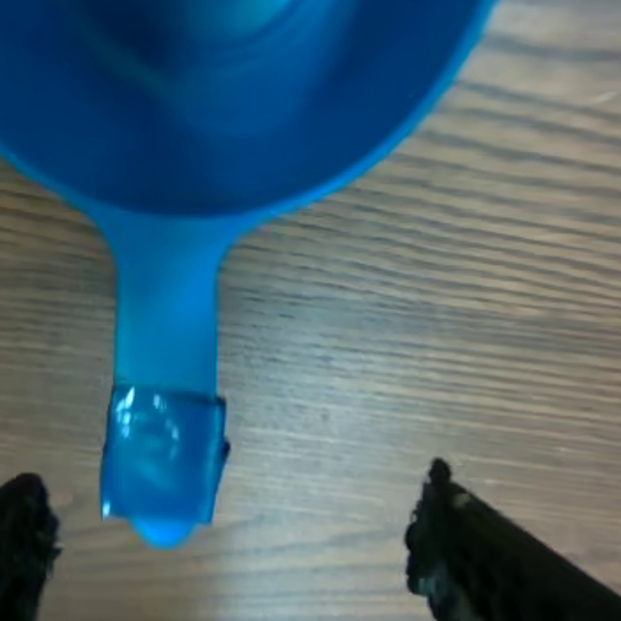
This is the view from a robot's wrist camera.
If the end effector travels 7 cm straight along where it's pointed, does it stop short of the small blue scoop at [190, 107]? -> no
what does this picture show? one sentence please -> it's a close view from above of a blue, round, handled scoop on a wood-grain surface, with dark gripper tips at the bottom edge.
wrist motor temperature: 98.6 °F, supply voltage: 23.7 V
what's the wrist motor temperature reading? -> 98.6 °F
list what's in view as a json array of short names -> ["blue scoop with a handle", "shiny clear wrap on the handle", "wood-grain surface", "two dark gripper tips"]
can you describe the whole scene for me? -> a blue plastic scoop or cup with a handle sits on a wood-grain surface, partly cut off by the top of the photo. the end of its handle is wrapped in something shiny and see-through, like tape. two dark, rough-looking gripper tips poke in from the bottom corners.
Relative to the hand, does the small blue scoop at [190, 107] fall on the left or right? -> left
